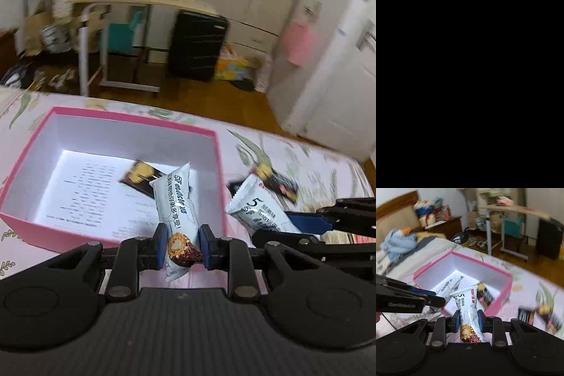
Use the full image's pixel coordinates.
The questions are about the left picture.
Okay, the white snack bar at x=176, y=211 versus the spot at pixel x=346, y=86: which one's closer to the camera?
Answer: white snack bar at x=176, y=211
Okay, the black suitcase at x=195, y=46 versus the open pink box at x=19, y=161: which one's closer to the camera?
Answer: open pink box
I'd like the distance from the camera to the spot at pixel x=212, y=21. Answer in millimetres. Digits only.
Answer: 1108
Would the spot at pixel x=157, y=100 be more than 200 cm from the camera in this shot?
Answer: Nope
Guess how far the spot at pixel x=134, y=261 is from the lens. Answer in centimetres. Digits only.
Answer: 8.1
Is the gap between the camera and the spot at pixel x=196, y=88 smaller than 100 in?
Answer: Yep
